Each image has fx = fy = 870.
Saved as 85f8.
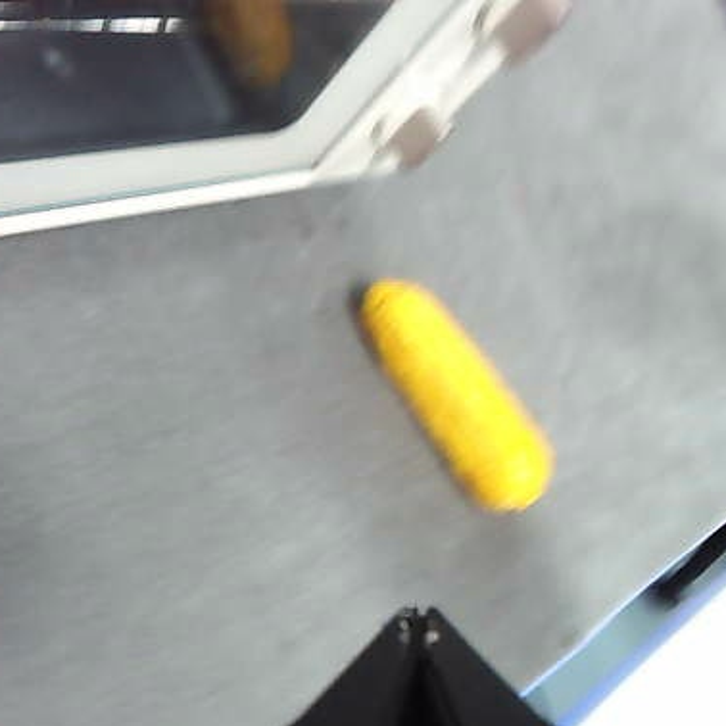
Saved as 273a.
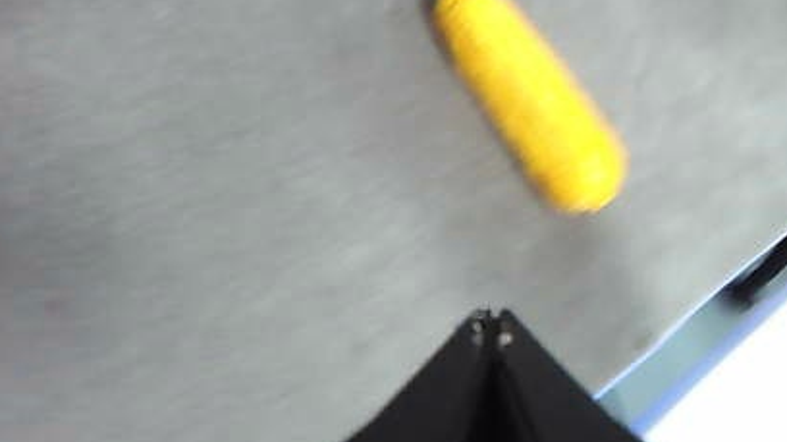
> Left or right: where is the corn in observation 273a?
right
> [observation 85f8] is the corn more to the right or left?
right
